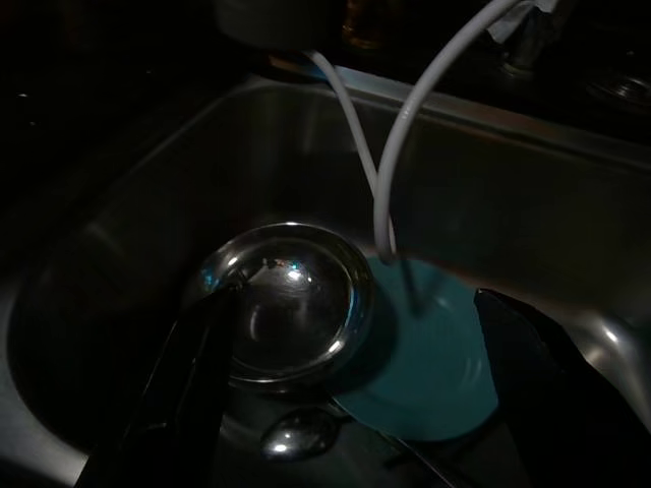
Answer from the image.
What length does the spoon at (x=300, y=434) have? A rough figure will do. 7cm.
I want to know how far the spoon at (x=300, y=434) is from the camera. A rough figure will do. 37cm.
